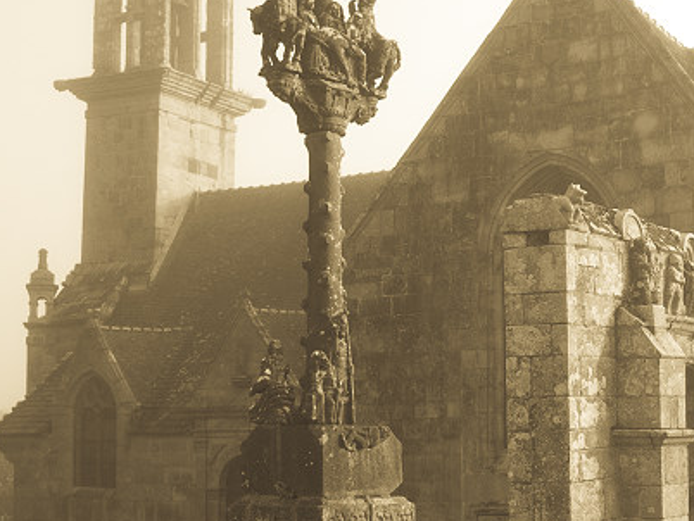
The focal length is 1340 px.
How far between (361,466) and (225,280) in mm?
18340

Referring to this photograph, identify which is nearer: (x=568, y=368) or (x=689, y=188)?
(x=568, y=368)

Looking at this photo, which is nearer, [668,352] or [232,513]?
[232,513]

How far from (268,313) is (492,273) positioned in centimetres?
620

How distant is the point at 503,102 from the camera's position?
696 inches

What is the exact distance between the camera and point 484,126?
17.8 metres

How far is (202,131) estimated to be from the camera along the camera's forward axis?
32.2 m

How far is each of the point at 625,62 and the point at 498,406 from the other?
462cm

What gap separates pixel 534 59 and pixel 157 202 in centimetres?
1449

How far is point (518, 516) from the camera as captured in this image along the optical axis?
11.2 metres

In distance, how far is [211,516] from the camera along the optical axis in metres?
21.5

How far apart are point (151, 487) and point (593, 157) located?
9.66m

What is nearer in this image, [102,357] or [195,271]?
[102,357]

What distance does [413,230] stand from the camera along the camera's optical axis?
17.9 meters

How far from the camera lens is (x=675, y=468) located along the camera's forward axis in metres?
11.9

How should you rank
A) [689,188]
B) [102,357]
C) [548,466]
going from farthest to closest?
[102,357] → [689,188] → [548,466]

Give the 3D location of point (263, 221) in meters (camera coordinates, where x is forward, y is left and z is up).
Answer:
(29.10, 1.75, 0.81)

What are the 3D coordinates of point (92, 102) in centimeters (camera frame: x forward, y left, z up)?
(3223, 581, 362)

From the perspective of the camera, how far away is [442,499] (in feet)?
54.4

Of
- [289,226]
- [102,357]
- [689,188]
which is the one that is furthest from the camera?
[289,226]

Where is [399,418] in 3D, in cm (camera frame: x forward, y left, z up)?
(1719, -68, -203)

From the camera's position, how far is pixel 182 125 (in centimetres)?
3166

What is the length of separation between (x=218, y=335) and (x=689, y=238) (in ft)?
39.2
